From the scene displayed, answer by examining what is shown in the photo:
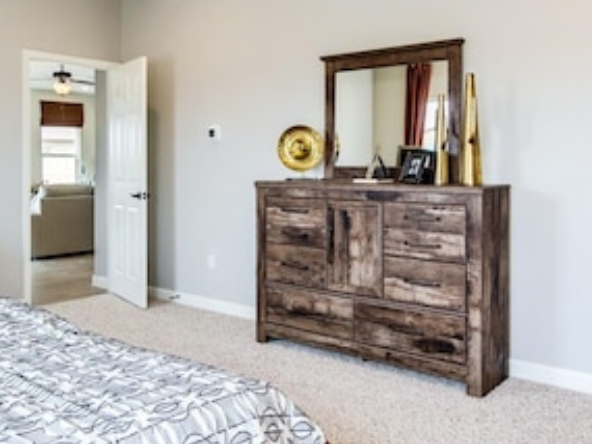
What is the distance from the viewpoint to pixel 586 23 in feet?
10.6

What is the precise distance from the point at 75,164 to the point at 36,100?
4.75ft

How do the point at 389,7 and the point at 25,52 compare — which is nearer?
the point at 389,7

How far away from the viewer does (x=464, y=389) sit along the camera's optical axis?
3452 millimetres

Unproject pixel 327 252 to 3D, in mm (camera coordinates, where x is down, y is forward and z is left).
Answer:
(166, 3845, -184)

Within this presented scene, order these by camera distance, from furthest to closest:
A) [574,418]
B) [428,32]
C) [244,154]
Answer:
1. [244,154]
2. [428,32]
3. [574,418]

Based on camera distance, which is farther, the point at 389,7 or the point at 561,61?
the point at 389,7

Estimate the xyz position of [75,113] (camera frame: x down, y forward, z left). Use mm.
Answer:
(-2037, 11174, 4069)

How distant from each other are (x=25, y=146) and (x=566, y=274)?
13.3 feet

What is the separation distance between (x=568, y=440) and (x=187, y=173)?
344cm

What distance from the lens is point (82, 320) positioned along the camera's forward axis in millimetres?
4792

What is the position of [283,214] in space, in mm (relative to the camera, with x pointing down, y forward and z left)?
(-64, 4036, 87)

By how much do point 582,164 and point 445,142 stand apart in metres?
0.74

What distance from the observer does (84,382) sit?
5.44 feet

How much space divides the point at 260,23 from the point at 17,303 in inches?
115

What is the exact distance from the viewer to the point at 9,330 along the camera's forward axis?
6.97 ft

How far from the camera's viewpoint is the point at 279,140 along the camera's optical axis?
455cm

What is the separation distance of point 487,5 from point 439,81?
0.52 metres

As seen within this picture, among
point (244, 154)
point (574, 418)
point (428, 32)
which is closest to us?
point (574, 418)

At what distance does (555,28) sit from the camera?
3.33 m

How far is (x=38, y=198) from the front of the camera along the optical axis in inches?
303

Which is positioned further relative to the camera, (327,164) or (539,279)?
(327,164)

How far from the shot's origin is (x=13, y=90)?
485cm
